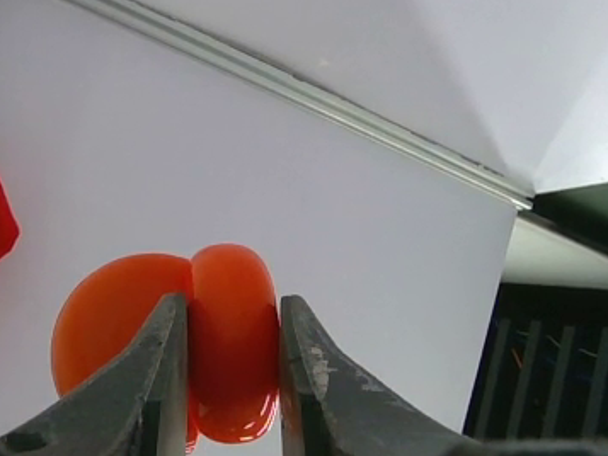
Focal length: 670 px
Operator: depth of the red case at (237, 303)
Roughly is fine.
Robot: Roughly 139 millimetres.
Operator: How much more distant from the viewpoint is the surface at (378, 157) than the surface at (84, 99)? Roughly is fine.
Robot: I'd say 214 millimetres.
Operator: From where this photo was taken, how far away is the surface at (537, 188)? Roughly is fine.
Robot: 1158 millimetres or so.
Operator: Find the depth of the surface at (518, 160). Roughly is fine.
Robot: The surface at (518, 160) sits about 1076 millimetres away.
